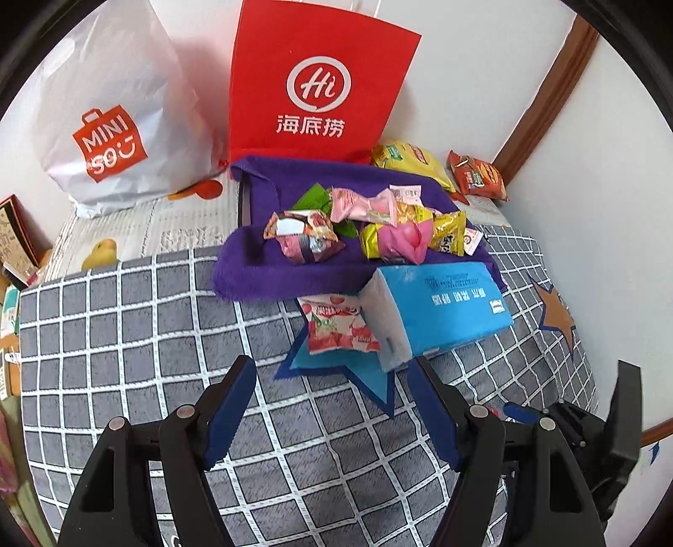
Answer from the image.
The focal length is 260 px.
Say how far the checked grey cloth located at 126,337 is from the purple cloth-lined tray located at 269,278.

Approximately 15.2cm.

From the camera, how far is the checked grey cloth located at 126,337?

Roughly 18.3cm.

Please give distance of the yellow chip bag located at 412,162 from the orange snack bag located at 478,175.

That's roughly 21.6cm.

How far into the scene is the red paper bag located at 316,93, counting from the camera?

26.3cm or so.

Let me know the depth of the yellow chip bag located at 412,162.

It's about 41.9cm away.

